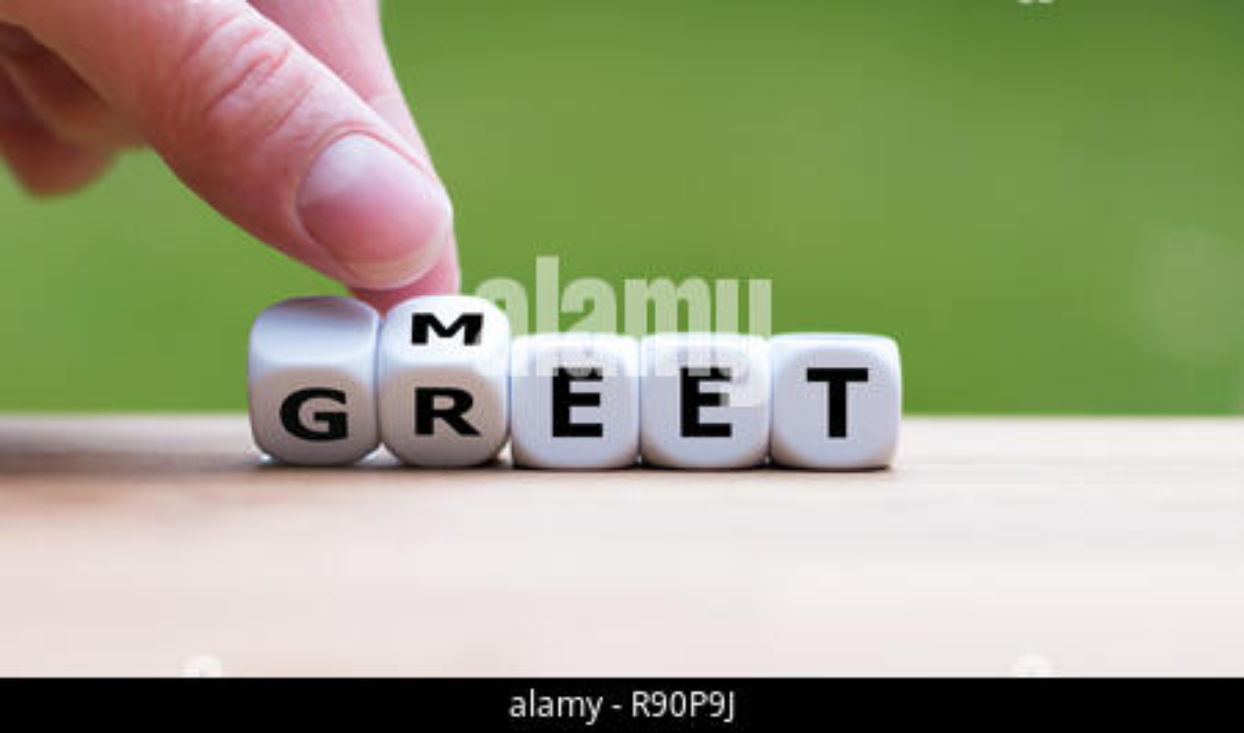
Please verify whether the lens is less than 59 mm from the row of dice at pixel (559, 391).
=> No
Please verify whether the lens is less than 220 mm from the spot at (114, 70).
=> Yes
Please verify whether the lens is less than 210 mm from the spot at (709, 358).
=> Yes
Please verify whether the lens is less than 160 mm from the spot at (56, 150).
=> No
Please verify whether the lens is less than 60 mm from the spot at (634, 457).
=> No
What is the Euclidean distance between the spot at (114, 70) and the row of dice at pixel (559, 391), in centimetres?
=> 4.3 cm
